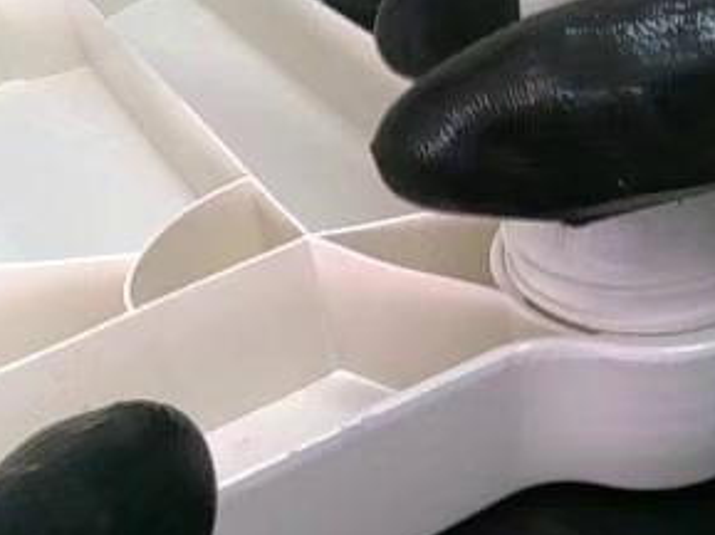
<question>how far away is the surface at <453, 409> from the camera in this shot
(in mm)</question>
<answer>About 117 mm</answer>
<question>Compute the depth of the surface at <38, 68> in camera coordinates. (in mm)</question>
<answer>About 254 mm</answer>
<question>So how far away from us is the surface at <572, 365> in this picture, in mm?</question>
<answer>About 117 mm</answer>
